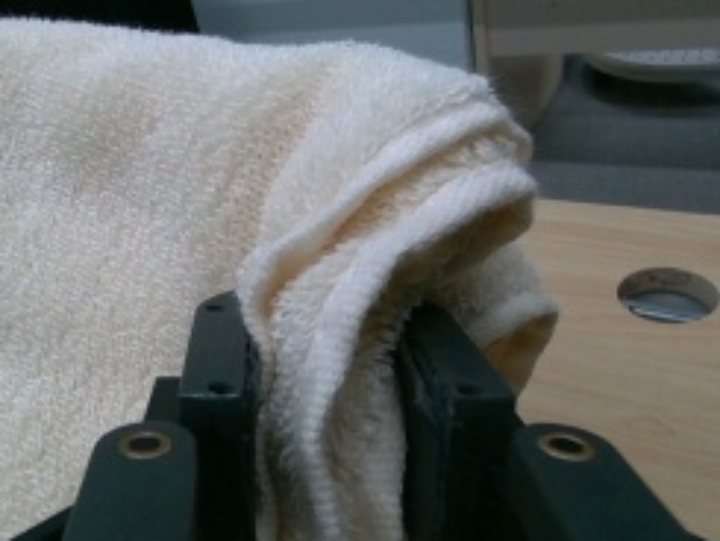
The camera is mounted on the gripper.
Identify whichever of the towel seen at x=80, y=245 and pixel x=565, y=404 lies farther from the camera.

pixel x=565, y=404

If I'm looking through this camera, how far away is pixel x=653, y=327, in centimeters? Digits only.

37.4

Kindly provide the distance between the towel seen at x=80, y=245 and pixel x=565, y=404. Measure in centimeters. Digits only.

29.5

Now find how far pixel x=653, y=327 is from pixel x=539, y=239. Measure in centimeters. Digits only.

10.4

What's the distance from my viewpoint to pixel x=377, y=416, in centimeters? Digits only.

7.9

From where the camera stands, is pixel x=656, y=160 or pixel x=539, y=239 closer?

pixel x=539, y=239

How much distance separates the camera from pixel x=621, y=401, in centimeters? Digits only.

33.6

